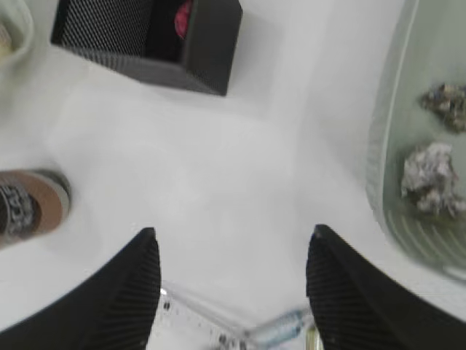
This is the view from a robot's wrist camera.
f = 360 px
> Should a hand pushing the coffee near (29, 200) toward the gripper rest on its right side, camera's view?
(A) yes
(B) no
B
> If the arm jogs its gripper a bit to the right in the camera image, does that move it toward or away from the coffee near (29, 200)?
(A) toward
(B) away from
B
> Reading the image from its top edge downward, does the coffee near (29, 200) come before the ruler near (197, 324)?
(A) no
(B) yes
B
